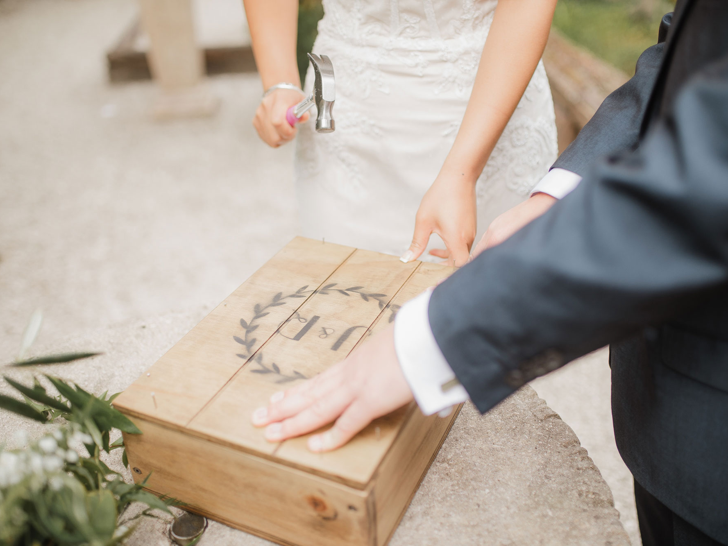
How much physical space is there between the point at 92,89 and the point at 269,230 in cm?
278

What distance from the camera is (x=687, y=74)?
539 mm

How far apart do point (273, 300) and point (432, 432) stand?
333mm

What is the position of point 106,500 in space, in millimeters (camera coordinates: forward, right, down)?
(599, -270, 239)

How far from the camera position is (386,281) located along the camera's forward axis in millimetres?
984

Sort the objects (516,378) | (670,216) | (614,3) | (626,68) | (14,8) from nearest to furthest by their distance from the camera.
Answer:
(670,216) < (516,378) < (626,68) < (614,3) < (14,8)

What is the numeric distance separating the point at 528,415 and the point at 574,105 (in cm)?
275

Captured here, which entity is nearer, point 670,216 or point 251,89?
point 670,216

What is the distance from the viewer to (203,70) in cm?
496

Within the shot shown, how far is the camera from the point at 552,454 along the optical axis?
0.93 m

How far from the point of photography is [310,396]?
0.68 meters

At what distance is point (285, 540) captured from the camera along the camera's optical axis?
2.50 feet

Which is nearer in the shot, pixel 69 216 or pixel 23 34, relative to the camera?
pixel 69 216

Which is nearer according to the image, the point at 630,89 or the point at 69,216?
the point at 630,89

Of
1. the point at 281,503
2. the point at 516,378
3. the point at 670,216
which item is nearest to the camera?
the point at 670,216

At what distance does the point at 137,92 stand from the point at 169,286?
2730 millimetres

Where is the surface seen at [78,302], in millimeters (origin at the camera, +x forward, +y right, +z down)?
(2642, -1320, 138)

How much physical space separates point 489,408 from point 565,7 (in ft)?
20.8

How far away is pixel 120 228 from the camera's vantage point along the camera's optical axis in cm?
316

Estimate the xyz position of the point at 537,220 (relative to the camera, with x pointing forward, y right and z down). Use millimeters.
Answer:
(497, 155, -47)

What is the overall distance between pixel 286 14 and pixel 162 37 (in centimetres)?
315

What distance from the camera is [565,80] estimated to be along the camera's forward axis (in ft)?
11.8

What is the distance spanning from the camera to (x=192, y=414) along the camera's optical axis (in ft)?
2.35
